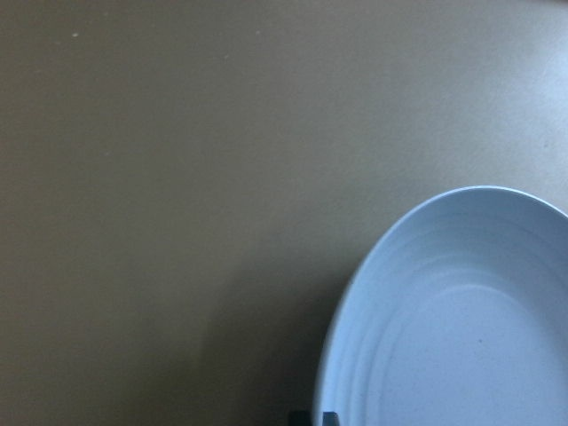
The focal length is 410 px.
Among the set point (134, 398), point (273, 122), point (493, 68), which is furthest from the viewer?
point (493, 68)

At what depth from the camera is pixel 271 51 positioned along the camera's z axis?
8.52 inches

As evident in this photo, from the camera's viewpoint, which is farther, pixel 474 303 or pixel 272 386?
pixel 474 303

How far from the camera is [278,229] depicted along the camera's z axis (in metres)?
0.192

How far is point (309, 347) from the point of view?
0.597ft

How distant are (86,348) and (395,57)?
218 mm

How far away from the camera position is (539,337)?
0.218m

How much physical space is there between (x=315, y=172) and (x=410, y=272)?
0.216 feet

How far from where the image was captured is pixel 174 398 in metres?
0.160

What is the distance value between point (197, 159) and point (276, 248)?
54 millimetres

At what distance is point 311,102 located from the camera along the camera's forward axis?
216 millimetres

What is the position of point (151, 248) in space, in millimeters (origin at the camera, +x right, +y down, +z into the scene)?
(-55, 14, 172)

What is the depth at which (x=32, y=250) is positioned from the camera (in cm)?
15.8

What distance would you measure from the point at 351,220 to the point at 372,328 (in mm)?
53

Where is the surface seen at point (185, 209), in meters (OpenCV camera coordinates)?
(-0.043, -0.002, 0.180)

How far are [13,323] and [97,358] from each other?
0.032 meters

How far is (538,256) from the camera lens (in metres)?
0.216

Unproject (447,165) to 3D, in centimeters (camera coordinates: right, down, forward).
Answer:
(9.3, -2.8, 23.5)

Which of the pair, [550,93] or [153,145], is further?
[550,93]

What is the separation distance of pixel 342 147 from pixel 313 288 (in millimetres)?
75

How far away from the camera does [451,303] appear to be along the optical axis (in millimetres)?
203

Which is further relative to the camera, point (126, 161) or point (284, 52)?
point (284, 52)

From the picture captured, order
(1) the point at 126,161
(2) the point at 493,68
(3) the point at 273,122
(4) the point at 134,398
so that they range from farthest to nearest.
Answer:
(2) the point at 493,68 > (3) the point at 273,122 > (1) the point at 126,161 > (4) the point at 134,398
